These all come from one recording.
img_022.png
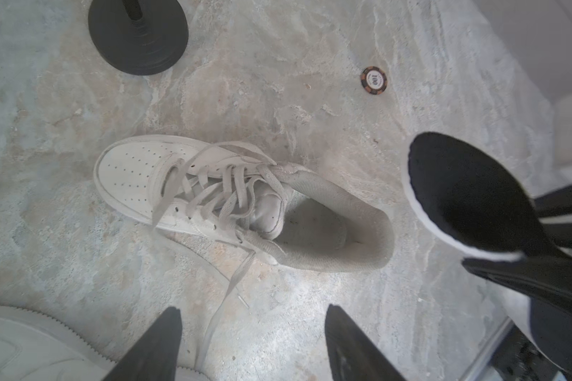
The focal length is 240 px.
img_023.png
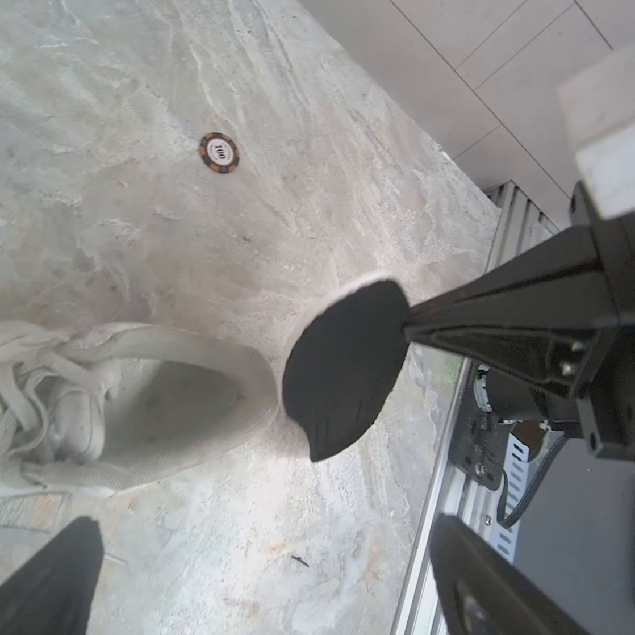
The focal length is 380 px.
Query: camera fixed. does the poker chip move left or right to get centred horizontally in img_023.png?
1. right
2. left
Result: 1
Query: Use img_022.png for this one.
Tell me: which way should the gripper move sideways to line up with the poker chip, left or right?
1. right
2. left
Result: 1
